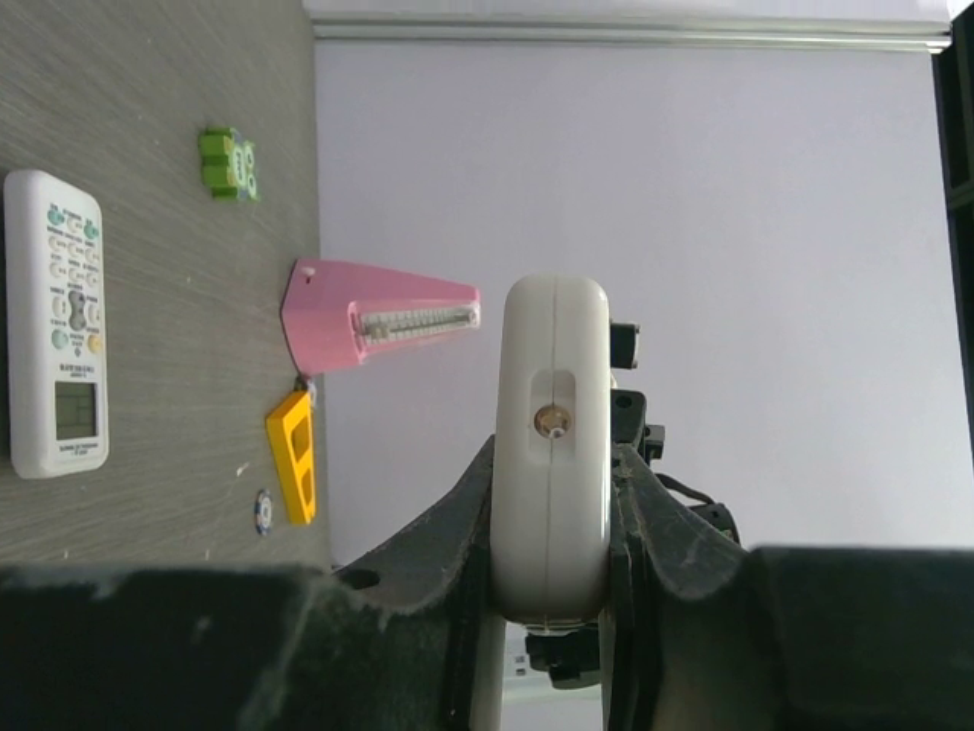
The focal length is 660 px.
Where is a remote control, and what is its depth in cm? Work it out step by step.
Location: (52, 212)
Endpoints: (52, 177), (60, 474)
Span in pixels = √((60 - 52)² + (474 - 177)²) = 297 px
Actual span ≈ 12.9 cm
Depth = focal length · actual span / span in pixels = 660 · 12.9 / 297 = 28.7 cm
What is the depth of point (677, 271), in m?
0.94
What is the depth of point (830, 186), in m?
0.98
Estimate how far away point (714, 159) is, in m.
0.96
